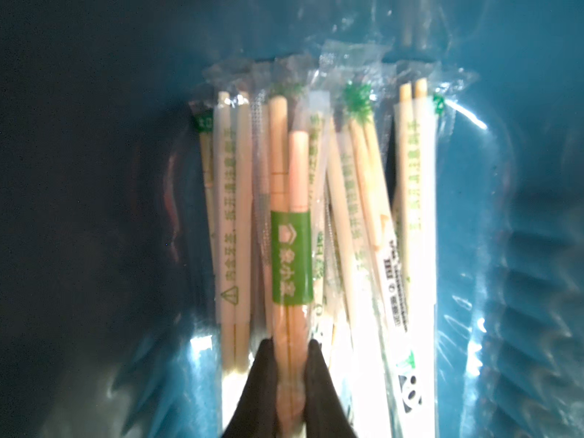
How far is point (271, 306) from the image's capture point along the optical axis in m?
0.087

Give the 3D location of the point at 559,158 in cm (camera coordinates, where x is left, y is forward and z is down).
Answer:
(-8.9, 8.3, -1.9)

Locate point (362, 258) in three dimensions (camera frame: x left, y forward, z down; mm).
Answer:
(-27, 95, 14)

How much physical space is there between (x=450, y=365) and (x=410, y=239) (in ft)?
0.225

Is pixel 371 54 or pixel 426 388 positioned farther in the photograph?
pixel 426 388

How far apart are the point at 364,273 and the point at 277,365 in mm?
44

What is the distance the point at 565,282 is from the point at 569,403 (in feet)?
0.136

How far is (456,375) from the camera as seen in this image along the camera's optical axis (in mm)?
121

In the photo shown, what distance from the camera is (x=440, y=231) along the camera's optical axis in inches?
4.15

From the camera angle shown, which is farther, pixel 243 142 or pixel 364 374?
pixel 364 374

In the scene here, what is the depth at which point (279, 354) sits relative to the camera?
0.077m

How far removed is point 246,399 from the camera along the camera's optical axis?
65 millimetres

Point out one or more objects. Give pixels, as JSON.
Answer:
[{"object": "green band", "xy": [290, 258]}]

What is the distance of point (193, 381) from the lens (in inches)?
4.24

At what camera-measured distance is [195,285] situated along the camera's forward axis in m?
0.100

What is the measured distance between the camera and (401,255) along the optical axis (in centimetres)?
9.9
